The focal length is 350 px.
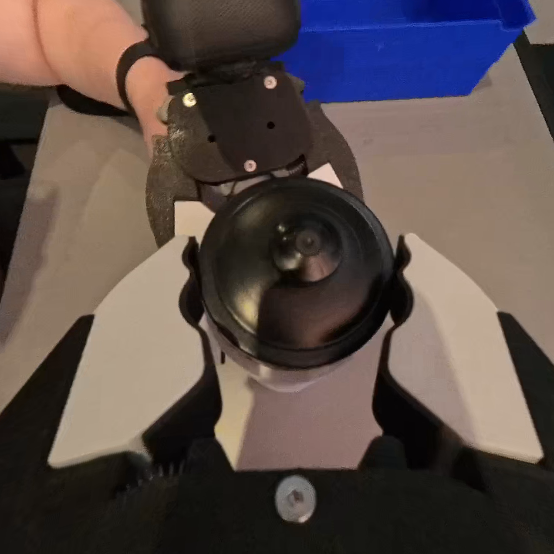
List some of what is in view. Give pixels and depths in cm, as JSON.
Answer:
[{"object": "blue bin", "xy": [403, 48], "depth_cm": 32.1}, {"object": "worktop", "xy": [448, 197], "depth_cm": 35.7}]

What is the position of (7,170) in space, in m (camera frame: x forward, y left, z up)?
(0.631, 0.462, 0.188)

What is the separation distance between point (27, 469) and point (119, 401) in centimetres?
1.6

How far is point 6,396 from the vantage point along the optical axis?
0.311 meters

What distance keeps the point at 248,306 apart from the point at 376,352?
0.772ft

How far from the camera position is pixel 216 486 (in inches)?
2.15

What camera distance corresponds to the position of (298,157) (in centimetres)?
18.5

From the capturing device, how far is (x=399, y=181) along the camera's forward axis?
14.34 inches

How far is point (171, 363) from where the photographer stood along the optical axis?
7.9 cm

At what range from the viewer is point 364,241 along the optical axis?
0.109 m

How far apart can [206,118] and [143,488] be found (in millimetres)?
160

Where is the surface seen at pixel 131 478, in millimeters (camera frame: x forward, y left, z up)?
(66, 25, -35)

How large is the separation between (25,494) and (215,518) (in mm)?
31

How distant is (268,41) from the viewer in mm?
98

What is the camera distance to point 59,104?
1.327 feet
